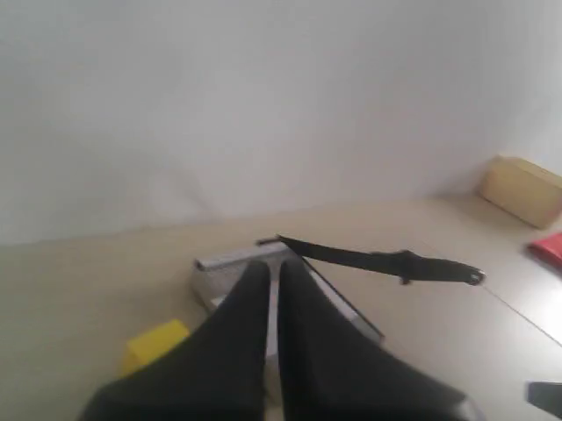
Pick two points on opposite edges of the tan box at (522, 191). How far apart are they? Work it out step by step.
Actual size ≈ 16.8 cm
Edge pixels: (512, 215), (535, 165)
Apparent size = √((535 - 512)² + (215 - 165)²) = 55 px
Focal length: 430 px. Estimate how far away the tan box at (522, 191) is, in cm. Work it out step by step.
Distance = focal length · actual size / apparent size = 430 · 16.8 / 55 = 131.3 cm
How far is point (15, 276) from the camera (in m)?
0.56
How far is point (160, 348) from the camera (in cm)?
45.1
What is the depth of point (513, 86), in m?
1.11
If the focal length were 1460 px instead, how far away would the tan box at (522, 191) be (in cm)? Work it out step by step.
Distance = focal length · actual size / apparent size = 1460 · 16.8 / 55 = 446.0 cm
